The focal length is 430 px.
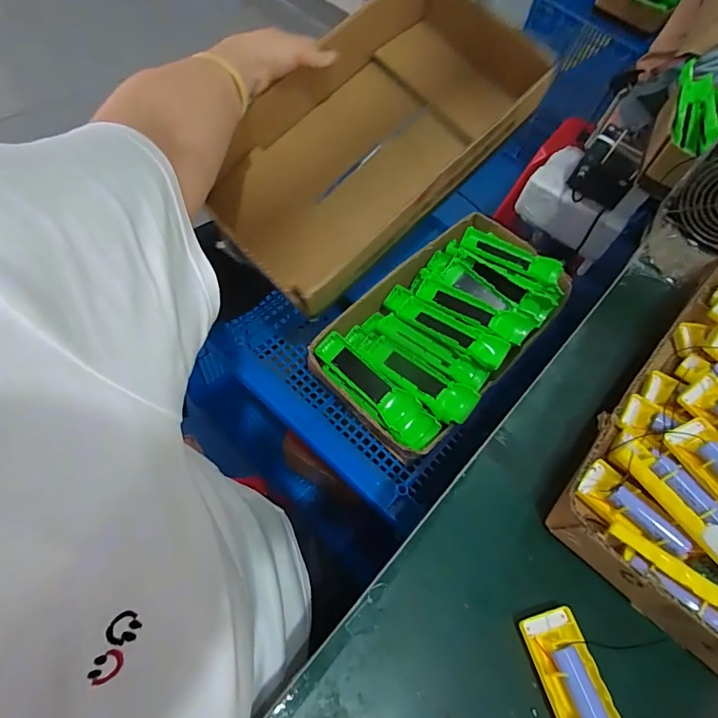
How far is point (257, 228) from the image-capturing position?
536 millimetres

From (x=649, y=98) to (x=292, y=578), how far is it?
3.847 feet

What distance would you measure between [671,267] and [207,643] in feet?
2.07

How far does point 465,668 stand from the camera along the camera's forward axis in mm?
320

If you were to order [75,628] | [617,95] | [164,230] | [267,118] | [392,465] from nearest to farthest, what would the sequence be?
[75,628] < [164,230] < [267,118] < [392,465] < [617,95]

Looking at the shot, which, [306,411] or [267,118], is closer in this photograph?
[267,118]

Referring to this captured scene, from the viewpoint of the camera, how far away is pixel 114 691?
0.547 feet

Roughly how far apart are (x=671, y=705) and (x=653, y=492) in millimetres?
151

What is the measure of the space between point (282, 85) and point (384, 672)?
607 millimetres

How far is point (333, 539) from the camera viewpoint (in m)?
1.02

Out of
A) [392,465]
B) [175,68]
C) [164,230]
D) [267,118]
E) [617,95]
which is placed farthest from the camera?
[617,95]

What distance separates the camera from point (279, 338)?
0.69 meters

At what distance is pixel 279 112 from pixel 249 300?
0.28m

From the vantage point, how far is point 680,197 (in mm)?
513

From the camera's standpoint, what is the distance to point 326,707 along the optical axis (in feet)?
0.99

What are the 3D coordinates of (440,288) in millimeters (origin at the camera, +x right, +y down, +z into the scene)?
(124, -108, 657)

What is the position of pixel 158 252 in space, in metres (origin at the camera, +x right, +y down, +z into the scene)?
(-0.108, -0.057, 0.232)

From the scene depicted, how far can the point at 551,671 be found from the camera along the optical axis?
31.6cm

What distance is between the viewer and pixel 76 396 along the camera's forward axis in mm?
162

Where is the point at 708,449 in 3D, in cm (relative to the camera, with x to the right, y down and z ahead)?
(30.0, 7.8, 37.0)

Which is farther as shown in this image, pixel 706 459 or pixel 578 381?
pixel 578 381

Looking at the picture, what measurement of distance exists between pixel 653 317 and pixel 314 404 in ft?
1.50

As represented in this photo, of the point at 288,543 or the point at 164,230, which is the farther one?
the point at 288,543
